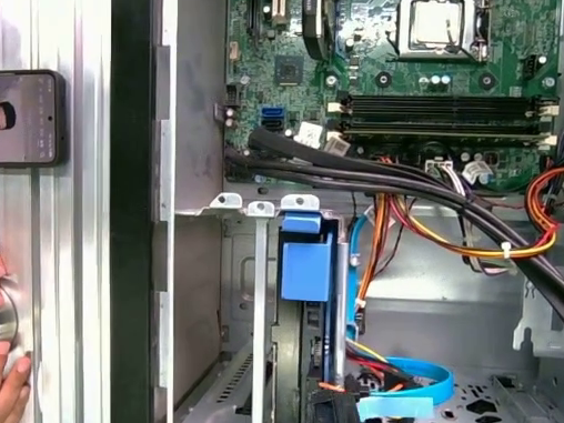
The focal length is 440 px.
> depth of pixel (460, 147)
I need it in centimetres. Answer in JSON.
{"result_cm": 31.0}
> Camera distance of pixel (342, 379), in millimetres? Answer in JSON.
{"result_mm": 204}
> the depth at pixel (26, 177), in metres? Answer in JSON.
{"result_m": 0.395}
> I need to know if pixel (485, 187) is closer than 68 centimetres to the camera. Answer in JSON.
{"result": true}
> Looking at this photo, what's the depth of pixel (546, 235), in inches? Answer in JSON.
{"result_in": 9.5}
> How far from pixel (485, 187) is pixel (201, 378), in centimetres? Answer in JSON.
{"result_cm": 24.2}
